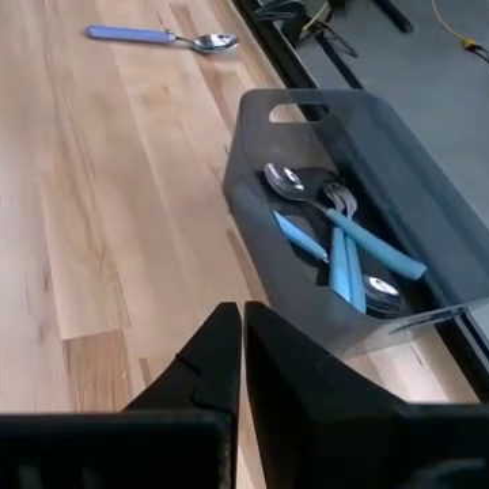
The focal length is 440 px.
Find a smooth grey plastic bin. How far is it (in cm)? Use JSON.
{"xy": [357, 143], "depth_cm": 39.7}
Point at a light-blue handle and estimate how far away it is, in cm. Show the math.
Position in the image: (393, 258)
Edge pixels: (330, 219), (420, 275)
Apparent size = √((420 − 330)² + (275 − 219)²) = 106 px
True size ≈ 8.0 cm
Distance from the camera = focal length × true size ÷ apparent size = 440 × 8.0 ÷ 106 = 33.2 cm
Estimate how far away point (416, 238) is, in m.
0.360
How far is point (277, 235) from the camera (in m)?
0.289
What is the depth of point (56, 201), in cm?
33.2
